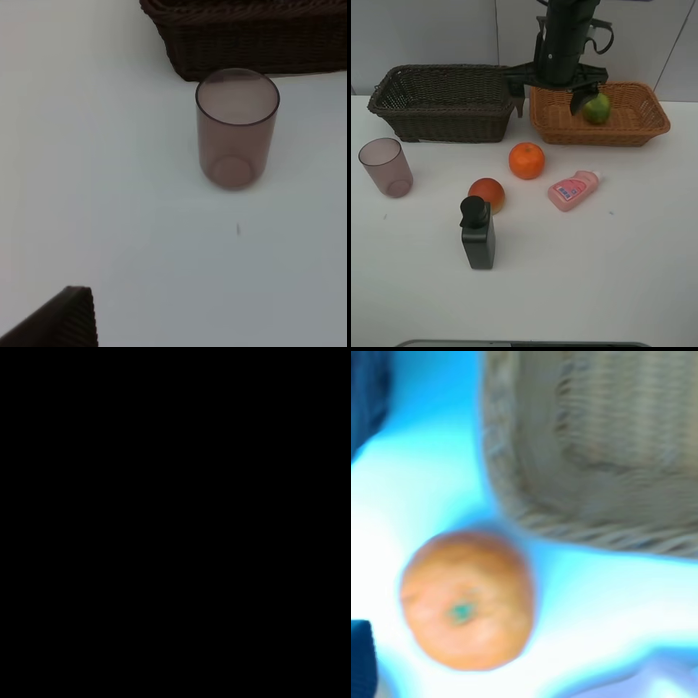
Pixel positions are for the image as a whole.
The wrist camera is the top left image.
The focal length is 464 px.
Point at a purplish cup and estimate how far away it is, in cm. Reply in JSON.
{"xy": [236, 127], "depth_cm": 35.2}
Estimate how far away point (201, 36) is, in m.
0.462
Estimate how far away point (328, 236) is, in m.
0.410
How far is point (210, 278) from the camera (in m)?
0.378
